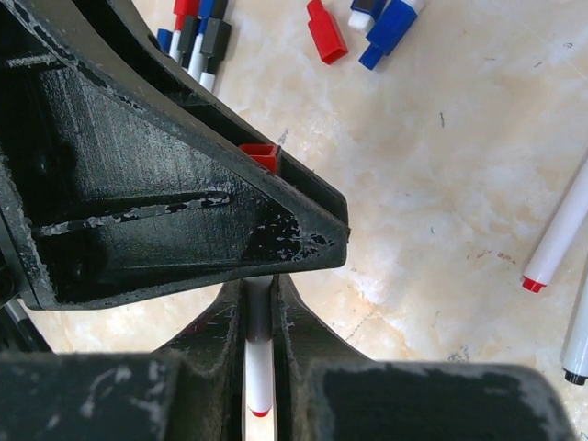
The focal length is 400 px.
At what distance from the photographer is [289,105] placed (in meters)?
0.24

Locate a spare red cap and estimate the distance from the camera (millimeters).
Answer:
[327, 32], 215 millimeters

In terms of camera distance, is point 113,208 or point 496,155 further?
point 496,155

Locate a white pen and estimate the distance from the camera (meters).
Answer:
[259,354], 0.120 meters

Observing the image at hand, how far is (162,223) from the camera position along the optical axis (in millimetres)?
105

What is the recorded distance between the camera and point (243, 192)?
10.0 cm

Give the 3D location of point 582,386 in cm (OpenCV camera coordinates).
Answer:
(12.5, 7.2, 17.6)

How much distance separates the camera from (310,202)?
0.335ft

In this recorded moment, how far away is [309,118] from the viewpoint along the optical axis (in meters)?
0.23

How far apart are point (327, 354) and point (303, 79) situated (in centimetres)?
19.3

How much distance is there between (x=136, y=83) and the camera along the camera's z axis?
89 millimetres

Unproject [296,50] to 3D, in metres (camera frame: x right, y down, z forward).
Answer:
(0.001, -0.101, 0.236)

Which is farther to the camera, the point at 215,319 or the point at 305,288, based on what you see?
the point at 305,288

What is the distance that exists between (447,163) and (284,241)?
12.6cm

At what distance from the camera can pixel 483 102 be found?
189mm

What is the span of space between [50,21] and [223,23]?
0.634 feet

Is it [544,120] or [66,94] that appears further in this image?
[544,120]

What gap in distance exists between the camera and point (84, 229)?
0.11 meters

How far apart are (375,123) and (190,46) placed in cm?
13.9
